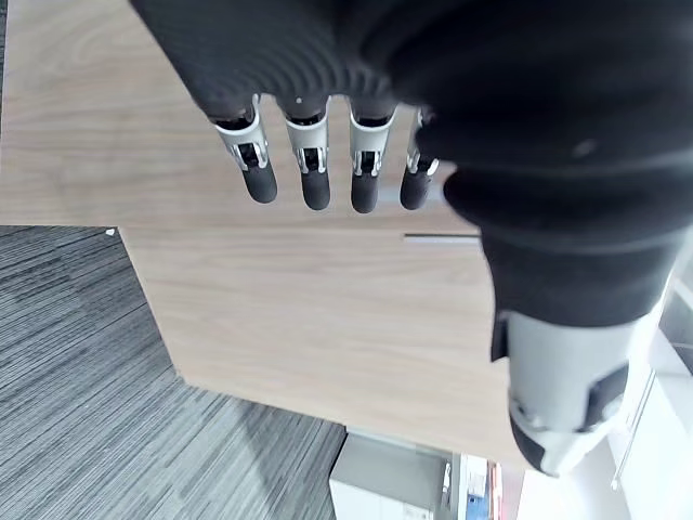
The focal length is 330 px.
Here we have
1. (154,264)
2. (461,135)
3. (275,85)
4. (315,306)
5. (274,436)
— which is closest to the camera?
(461,135)

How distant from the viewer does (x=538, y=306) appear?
0.119 m

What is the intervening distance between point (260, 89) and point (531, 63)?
0.301 feet

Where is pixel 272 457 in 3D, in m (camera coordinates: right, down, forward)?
(-0.319, 0.716, 1.247)

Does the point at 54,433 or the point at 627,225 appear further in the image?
the point at 54,433

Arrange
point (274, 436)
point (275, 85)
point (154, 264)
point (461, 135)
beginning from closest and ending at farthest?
point (461, 135), point (275, 85), point (154, 264), point (274, 436)

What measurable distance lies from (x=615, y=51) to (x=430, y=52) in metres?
0.038

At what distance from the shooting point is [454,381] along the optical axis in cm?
52.5

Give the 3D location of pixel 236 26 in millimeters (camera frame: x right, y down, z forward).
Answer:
(-34, -69, 94)

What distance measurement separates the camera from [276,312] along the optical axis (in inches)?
24.08

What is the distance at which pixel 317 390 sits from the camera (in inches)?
26.15

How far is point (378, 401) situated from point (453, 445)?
0.149 meters

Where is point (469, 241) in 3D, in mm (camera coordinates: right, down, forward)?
(144, -36, 420)

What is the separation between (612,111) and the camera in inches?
2.80

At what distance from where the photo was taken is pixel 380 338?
21.48 inches

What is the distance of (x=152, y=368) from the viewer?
0.776 metres

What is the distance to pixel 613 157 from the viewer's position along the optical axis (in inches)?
2.97

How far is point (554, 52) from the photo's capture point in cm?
7.0

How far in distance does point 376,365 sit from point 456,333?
0.531 ft

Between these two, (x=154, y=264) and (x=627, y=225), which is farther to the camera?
(x=154, y=264)

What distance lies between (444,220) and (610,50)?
0.358 meters

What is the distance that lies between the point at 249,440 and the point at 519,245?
123.6 cm
